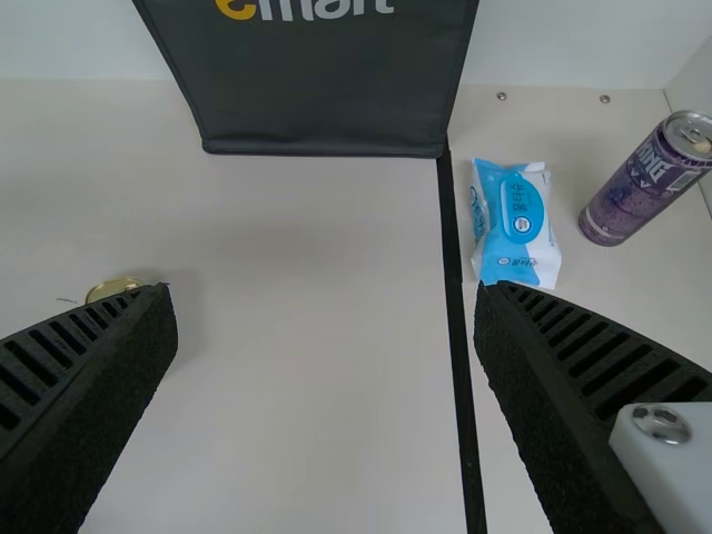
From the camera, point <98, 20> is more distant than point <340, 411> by 9.9 cm.
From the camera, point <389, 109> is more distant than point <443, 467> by 8.7 cm.
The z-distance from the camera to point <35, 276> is 46.6 cm.
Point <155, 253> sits 48.0 cm from the camera.
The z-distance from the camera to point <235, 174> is 52.6 cm.
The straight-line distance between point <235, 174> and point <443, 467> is 39.3 cm.
